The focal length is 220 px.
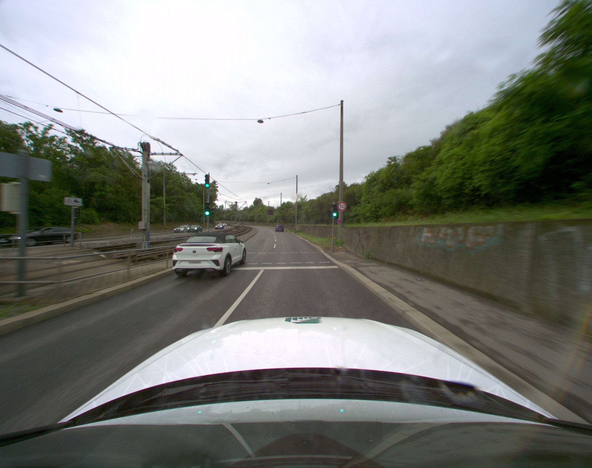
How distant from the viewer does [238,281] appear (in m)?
6.83

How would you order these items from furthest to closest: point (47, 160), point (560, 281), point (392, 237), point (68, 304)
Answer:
point (392, 237) → point (47, 160) → point (68, 304) → point (560, 281)

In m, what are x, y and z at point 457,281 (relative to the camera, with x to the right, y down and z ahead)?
(3.76, 1.15, 5.31)

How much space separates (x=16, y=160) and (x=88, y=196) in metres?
31.3

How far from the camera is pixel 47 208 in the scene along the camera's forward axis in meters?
22.4

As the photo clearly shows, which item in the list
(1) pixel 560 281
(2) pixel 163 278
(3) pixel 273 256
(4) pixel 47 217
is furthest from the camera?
(4) pixel 47 217

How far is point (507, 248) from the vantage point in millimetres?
4156

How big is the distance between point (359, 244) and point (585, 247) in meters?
10.1

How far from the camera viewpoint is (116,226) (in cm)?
3150

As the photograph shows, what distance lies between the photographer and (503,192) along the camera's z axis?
6032mm

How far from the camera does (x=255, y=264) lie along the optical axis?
1000cm

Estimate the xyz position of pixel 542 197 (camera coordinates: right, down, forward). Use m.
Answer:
(6.36, -0.91, 5.81)

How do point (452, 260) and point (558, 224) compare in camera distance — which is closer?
point (558, 224)

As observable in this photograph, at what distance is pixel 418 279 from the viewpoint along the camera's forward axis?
625 centimetres

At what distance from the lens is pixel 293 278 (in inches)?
280

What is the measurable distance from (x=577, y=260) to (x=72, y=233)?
2119 centimetres

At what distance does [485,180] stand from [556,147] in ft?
4.89

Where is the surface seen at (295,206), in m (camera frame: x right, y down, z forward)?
(-0.91, -5.62, 47.96)

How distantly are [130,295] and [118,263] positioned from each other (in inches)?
169

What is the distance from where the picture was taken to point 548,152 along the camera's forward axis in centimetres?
500

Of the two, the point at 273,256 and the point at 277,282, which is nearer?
the point at 277,282

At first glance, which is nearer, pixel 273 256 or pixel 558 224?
pixel 558 224

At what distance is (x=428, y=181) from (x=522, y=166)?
3398 mm
